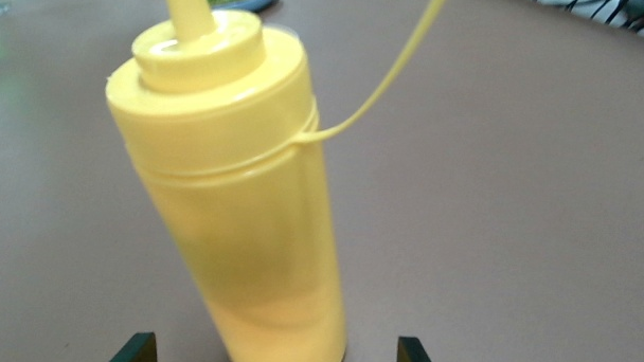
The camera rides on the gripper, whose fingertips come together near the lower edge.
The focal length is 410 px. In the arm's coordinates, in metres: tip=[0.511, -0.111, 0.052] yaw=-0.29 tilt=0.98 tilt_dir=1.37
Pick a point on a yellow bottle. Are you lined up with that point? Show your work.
Yellow bottle: pixel (212, 104)
Where the gripper would land if it went straight down: (280, 345)
Error right in the image ≈ 0.002 m
Error up in the image ≈ 0.007 m
Image right, in the arm's axes = (cos(yaw), sin(yaw)) = (cos(-0.29), sin(-0.29)) = (0.958, -0.286)
Image up, in the arm's axes = (-sin(yaw), cos(yaw)) = (0.286, 0.958)
Move = error right · image right + error up · image up = 0.002 · (0.958, -0.286) + 0.007 · (0.286, 0.958) = (0.004, 0.006) m
New position = tip + move = (0.511, -0.111) + (0.004, 0.006) = (0.515, -0.105) m
Distance to move = √(0.004² + 0.006²) = 0.007 m
Lined up (within 0.02 m)? 0.007 < 0.02, so yes
